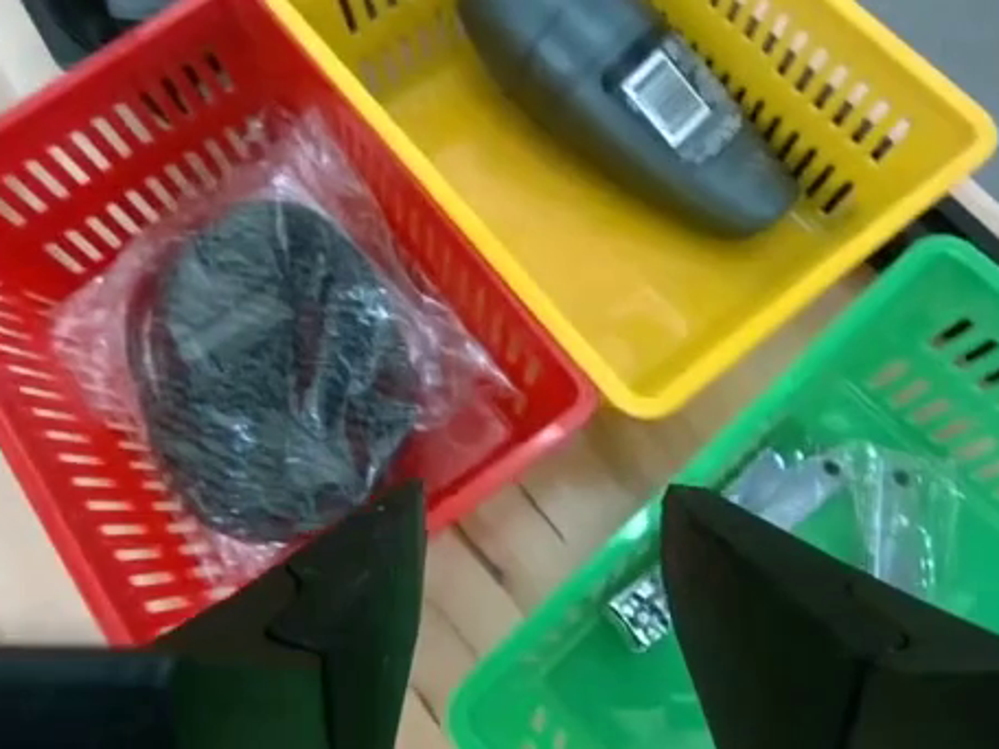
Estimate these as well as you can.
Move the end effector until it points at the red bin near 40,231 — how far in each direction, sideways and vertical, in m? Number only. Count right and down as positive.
(-0.138, -0.025)
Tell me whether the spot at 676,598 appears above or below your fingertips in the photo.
below
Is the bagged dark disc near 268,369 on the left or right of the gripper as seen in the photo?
left
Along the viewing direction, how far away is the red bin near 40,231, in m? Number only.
0.204
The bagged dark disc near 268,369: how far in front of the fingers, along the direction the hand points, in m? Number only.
0.080
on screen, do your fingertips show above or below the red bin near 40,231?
below
